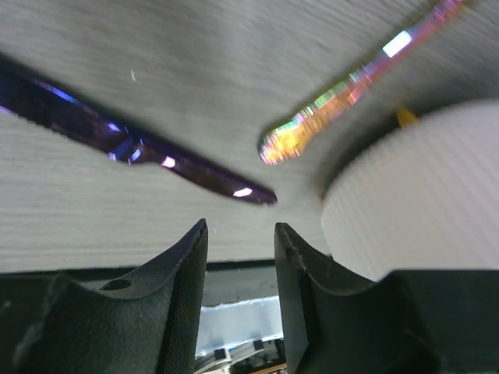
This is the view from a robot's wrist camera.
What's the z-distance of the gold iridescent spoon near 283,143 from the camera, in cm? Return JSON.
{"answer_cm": 16.4}
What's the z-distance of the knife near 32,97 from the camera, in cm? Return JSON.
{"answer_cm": 10.8}
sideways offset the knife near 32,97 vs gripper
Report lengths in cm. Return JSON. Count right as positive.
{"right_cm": -7.5}
